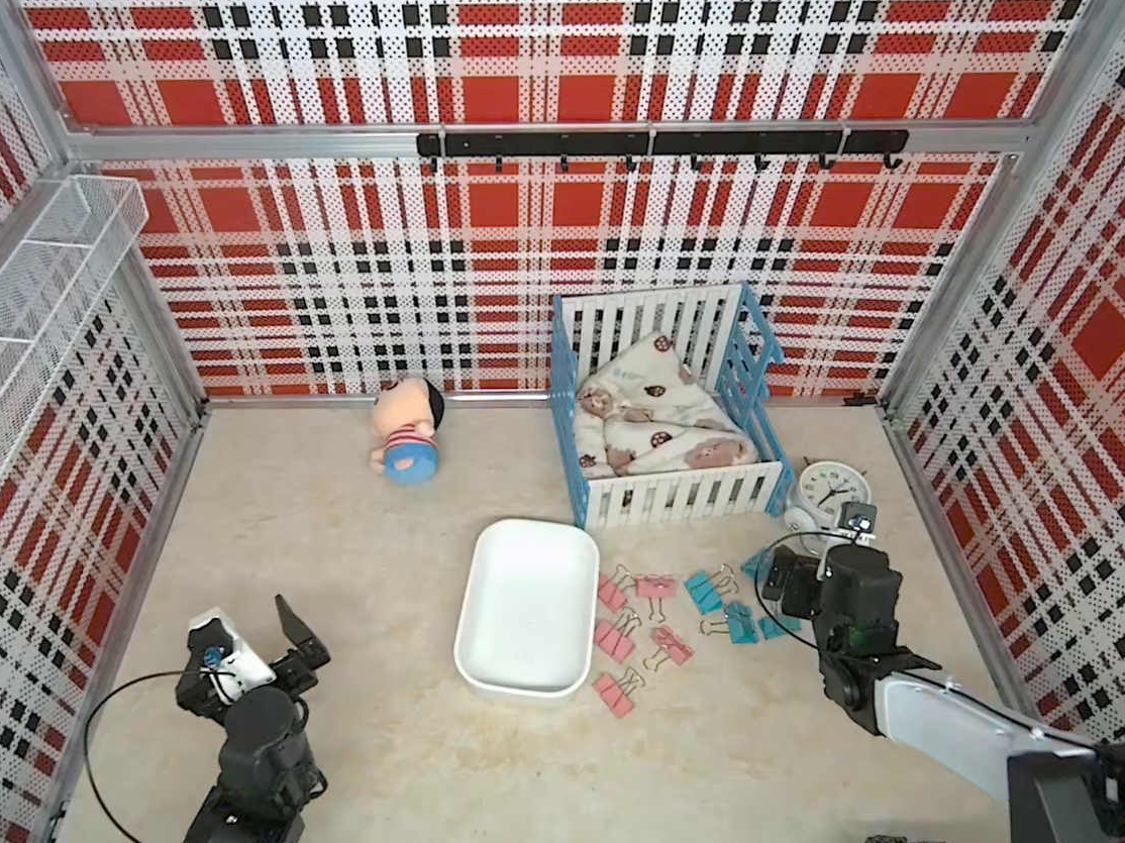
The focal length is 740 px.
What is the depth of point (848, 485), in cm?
106.4
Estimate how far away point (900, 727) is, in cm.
61.6
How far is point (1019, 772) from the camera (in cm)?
45.4
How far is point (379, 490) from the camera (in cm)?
111.7
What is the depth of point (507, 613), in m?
0.97
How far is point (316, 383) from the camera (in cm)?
127.3
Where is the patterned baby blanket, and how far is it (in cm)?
(642, 413), 119.2 cm
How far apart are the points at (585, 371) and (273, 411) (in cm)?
54.0
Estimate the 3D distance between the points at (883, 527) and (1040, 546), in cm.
18.9
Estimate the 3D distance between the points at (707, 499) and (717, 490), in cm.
2.1
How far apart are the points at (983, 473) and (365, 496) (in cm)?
89.3
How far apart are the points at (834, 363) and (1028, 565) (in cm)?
42.5
